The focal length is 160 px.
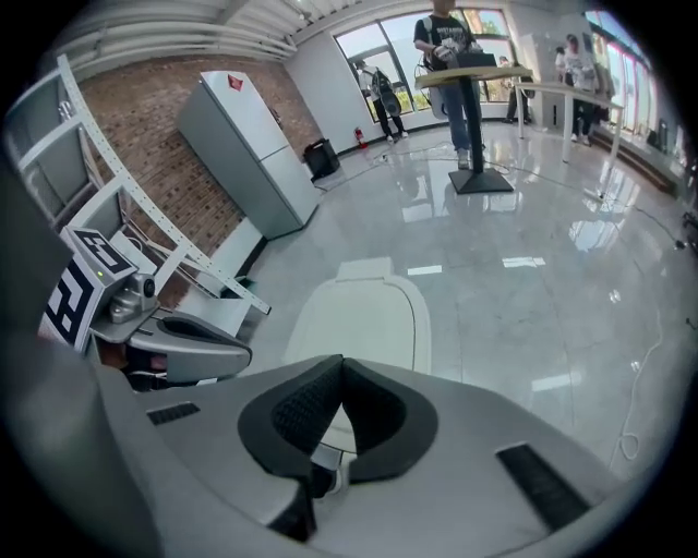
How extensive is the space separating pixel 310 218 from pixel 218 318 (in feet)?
3.65

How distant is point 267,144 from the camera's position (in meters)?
1.03

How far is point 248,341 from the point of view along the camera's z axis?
0.86 m

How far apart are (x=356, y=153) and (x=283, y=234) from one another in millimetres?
2370

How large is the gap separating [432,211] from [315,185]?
73.71 inches

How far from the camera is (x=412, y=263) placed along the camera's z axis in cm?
71.3

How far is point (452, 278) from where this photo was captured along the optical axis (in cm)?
58.5

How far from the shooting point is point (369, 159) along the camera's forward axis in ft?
6.69

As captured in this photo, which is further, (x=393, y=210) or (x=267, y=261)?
(x=267, y=261)

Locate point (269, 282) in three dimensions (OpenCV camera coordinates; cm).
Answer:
(-53.2, 2.2, 112.1)

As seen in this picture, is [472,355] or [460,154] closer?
[472,355]

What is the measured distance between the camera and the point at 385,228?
941 millimetres

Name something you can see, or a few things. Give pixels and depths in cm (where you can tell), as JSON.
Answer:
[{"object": "grey fridge", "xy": [245, 148], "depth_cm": 90.9}, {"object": "lid", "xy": [366, 316]}]

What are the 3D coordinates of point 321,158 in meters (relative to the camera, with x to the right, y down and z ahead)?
(-0.357, -1.776, 2.127)

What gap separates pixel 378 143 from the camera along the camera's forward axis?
8.686 feet

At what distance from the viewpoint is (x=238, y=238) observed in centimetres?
137.6

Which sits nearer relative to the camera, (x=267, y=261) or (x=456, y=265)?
(x=456, y=265)

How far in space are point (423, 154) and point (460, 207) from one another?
1.22 metres
